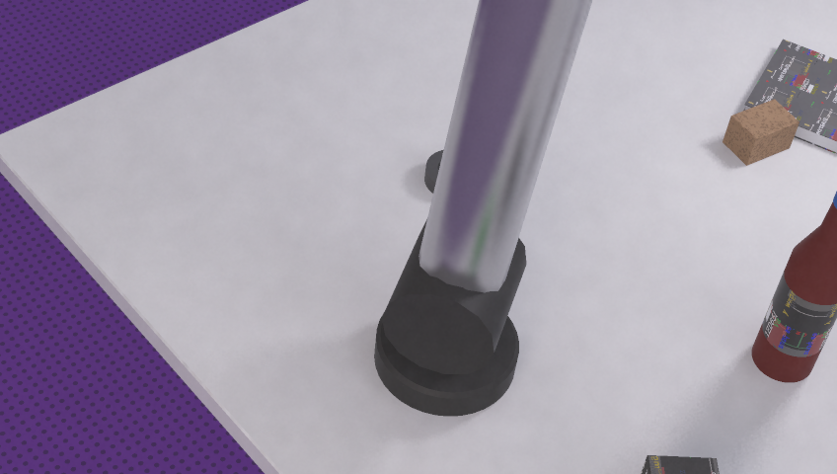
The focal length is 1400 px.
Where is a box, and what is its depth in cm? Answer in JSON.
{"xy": [760, 131], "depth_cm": 152.4}
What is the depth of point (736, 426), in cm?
130.2
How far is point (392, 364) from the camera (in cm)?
127.2
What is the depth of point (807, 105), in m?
1.60
